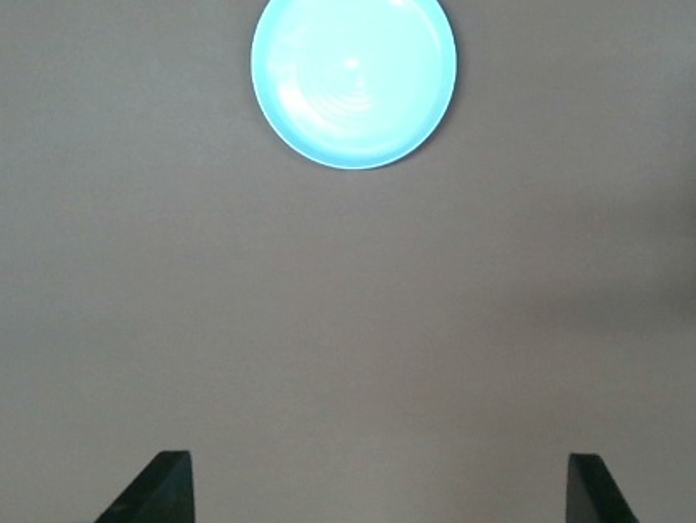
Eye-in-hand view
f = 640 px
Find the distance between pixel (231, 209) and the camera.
roughly 627 millimeters
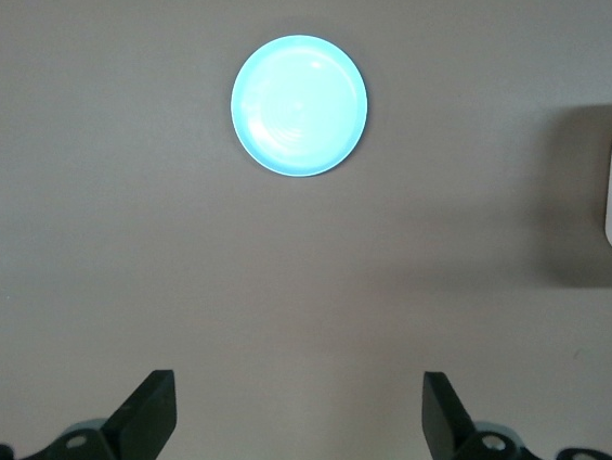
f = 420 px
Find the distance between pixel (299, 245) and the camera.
roughly 618 millimeters
